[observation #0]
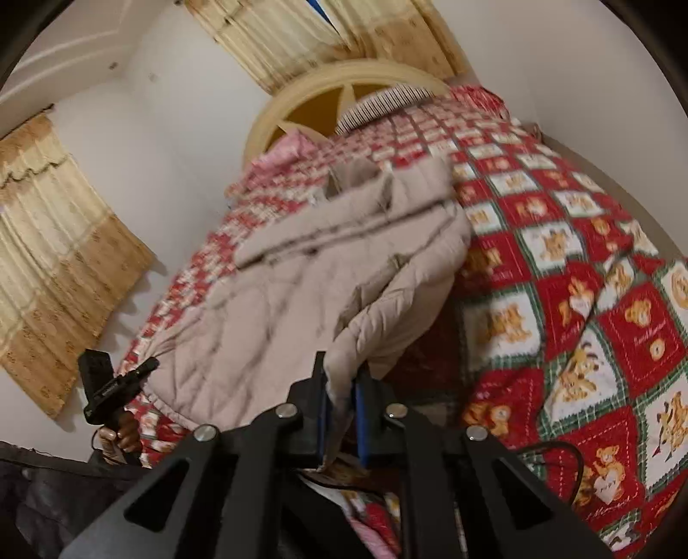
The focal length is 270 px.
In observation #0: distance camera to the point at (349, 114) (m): 1.28
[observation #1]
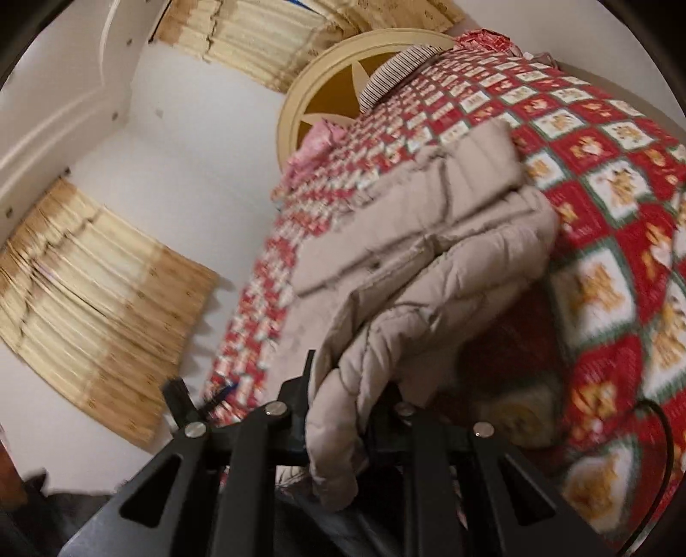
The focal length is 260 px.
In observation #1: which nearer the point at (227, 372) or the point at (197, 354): point at (227, 372)
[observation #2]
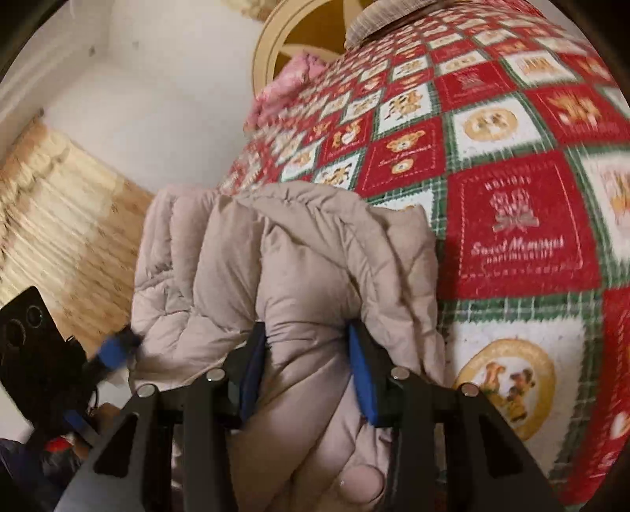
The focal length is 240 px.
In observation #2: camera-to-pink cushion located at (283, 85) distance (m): 1.00
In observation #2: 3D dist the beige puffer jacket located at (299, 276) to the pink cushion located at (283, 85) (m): 1.32
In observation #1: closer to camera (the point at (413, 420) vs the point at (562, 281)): point at (413, 420)
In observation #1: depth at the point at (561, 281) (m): 0.18
